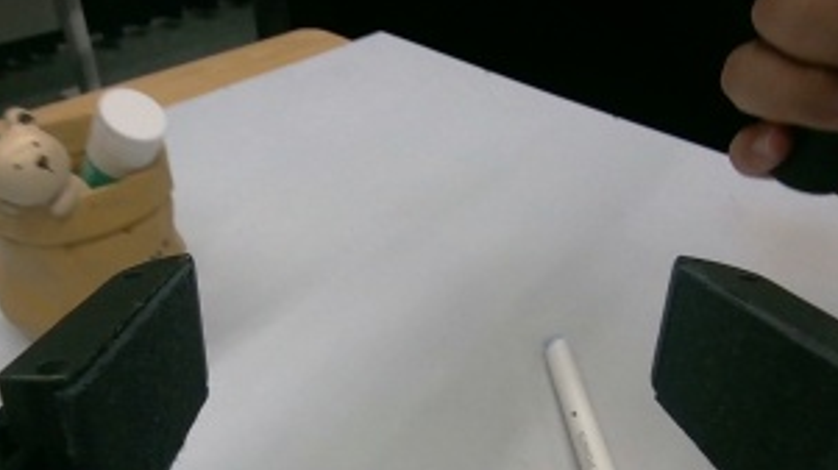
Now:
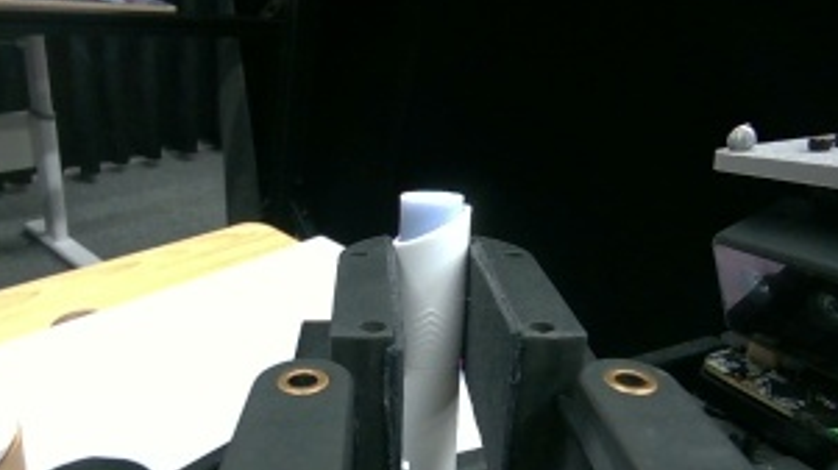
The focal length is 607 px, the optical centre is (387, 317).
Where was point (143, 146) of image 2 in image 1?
[164, 7]
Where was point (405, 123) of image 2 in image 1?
out of view
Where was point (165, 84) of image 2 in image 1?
out of view
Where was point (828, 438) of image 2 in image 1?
out of view
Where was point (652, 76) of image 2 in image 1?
out of view
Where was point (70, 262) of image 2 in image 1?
hidden
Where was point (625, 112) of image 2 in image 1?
out of view
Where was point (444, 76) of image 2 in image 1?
out of view
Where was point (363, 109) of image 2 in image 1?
out of view
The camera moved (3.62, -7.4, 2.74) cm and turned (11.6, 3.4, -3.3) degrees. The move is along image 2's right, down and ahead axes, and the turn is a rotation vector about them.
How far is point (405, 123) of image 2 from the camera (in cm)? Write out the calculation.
Match in image 1: out of view, so can't triangulate
Depth by eye ~ 110.3 cm
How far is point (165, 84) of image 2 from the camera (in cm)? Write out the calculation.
Match in image 1: out of view, so can't triangulate
Depth by eye ~ 224.4 cm
